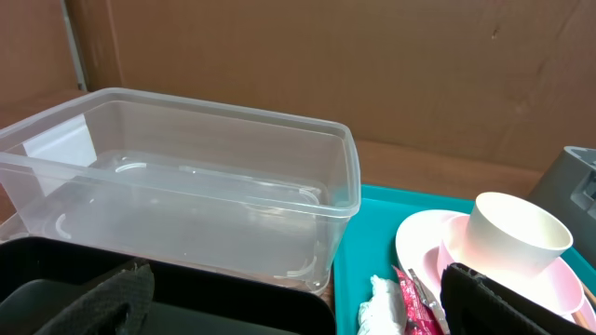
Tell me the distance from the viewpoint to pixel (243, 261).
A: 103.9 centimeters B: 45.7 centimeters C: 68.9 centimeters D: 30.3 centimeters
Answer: D: 30.3 centimeters
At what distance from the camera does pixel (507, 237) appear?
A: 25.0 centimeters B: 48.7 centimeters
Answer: A: 25.0 centimeters
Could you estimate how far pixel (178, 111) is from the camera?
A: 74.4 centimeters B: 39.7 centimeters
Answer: B: 39.7 centimeters
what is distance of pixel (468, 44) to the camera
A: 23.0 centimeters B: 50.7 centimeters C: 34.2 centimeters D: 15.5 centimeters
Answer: B: 50.7 centimeters
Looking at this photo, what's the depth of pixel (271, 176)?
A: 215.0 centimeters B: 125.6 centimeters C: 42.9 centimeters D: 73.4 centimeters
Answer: C: 42.9 centimeters
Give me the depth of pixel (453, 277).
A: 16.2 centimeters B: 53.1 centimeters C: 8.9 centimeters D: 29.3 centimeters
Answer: C: 8.9 centimeters
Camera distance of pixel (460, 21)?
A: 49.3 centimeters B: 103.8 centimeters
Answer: A: 49.3 centimeters
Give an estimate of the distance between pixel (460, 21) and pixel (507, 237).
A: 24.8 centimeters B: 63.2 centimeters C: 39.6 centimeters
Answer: C: 39.6 centimeters
